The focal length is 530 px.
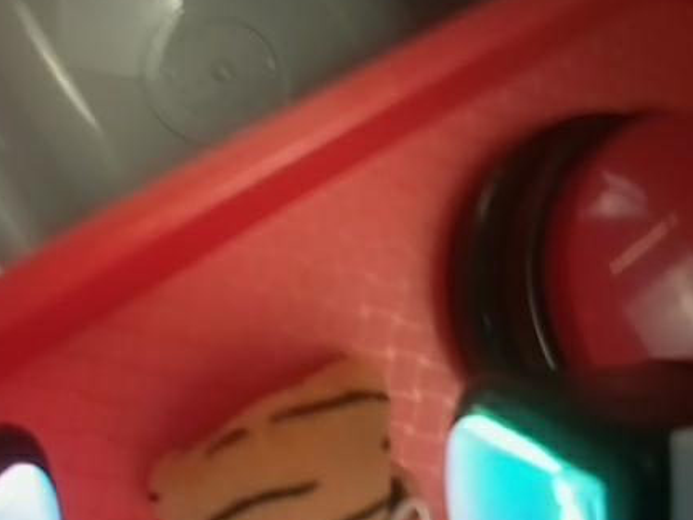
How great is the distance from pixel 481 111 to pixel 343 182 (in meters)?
0.043

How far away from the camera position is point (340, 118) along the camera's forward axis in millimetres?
120

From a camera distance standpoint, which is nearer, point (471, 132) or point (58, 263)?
point (58, 263)

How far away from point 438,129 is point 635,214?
0.051 metres

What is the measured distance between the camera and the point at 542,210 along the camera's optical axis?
0.117 m

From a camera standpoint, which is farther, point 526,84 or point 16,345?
point 526,84

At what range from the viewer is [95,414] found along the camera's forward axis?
11.4cm

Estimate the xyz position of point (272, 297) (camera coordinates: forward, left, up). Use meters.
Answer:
(0.126, 0.017, -0.009)

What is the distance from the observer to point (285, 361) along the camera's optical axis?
12.4 centimetres

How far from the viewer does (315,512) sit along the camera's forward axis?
8.8 centimetres

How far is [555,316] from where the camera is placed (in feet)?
0.367

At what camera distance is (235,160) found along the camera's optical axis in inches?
4.50

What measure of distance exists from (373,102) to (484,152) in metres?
0.037

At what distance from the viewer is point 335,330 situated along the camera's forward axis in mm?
128

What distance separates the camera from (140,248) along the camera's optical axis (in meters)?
0.109

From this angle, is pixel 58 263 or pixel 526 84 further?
pixel 526 84

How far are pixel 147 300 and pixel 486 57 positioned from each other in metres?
0.101

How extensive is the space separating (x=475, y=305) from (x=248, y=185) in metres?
0.057

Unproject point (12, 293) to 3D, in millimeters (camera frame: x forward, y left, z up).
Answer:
(101, 69, -7)

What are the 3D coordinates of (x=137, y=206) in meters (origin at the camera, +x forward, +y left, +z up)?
(0.109, 0.044, 0.011)

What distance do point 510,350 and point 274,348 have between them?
0.171 feet
